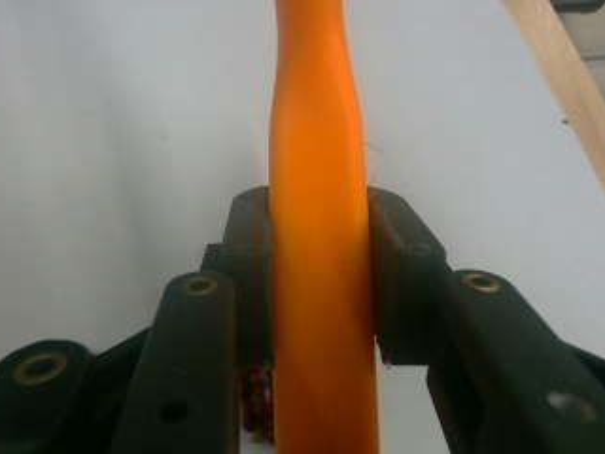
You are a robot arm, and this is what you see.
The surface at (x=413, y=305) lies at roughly 3 inches from the camera.
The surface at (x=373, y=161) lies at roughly 9 inches from the camera.
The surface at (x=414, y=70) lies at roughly 10 inches from the camera.
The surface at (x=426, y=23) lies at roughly 11 inches from the camera.
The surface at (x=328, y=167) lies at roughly 3 inches from the camera.
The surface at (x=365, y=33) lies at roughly 10 inches from the camera.
